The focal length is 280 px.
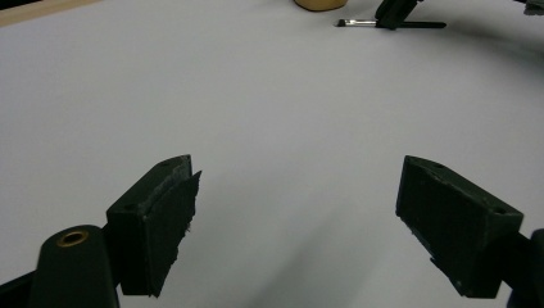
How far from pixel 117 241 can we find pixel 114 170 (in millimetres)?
154

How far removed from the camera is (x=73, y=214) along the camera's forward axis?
0.176m

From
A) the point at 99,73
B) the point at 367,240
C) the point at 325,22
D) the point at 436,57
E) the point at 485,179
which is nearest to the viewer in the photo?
the point at 367,240

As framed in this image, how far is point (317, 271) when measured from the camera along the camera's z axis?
167 millimetres

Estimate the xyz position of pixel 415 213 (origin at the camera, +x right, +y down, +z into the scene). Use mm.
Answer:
(45, 19, 88)

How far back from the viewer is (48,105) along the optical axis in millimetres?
234

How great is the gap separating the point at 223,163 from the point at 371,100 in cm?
15.6

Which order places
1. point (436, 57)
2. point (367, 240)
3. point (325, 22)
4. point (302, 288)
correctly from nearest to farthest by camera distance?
1. point (302, 288)
2. point (367, 240)
3. point (436, 57)
4. point (325, 22)

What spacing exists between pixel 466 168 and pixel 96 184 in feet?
0.925

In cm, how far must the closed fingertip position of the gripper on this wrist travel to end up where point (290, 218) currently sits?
8.1

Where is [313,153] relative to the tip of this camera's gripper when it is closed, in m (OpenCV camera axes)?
(0.024, -0.008, 0.110)

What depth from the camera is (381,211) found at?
19.6 cm

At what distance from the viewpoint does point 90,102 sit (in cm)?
24.0

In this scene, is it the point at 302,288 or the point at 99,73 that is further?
the point at 99,73

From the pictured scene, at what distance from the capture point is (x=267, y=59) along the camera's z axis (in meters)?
0.298

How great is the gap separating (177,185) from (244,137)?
0.148m

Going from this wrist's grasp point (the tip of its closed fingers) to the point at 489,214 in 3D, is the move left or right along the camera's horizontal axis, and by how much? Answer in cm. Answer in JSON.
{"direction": "right", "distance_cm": 4.2}

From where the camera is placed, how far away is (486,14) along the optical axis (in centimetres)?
41.0

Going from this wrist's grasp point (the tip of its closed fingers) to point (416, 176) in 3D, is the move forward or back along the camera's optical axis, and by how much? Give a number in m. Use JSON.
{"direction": "back", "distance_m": 0.026}

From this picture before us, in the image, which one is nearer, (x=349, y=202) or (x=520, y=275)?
(x=520, y=275)

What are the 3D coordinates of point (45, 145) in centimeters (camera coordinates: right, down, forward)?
(-17.1, -0.6, 20.8)

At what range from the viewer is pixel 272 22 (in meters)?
0.349

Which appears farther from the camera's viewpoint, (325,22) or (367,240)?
(325,22)

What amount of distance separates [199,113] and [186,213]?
0.546ft

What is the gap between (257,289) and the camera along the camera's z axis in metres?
0.158

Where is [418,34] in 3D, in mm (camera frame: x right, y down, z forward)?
(191, -156, 359)

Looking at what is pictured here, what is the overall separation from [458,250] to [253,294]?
0.115 metres
